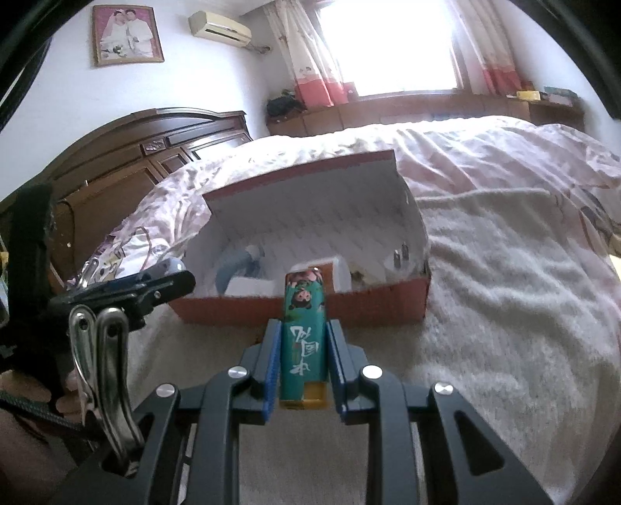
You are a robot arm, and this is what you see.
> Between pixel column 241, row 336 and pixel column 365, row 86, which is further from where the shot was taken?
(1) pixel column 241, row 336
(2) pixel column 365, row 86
(2)
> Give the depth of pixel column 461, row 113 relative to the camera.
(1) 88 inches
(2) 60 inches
(2)
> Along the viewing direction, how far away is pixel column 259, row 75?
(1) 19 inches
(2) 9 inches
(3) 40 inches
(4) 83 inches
(4)
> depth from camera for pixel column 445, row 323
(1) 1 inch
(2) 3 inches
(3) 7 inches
(3)
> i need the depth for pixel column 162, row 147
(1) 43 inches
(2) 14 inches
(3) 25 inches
(1)
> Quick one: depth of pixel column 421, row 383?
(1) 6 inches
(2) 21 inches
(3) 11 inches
(1)
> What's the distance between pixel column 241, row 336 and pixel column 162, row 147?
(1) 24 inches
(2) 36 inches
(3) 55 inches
(3)
